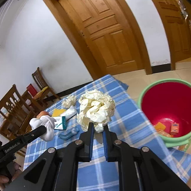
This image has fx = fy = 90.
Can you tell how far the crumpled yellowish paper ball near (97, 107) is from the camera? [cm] 10.9
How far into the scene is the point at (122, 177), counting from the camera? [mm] 36
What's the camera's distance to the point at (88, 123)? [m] 0.114
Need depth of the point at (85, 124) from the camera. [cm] 11.5
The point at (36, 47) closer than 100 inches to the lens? Yes.
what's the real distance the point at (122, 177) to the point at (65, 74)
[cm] 174.9
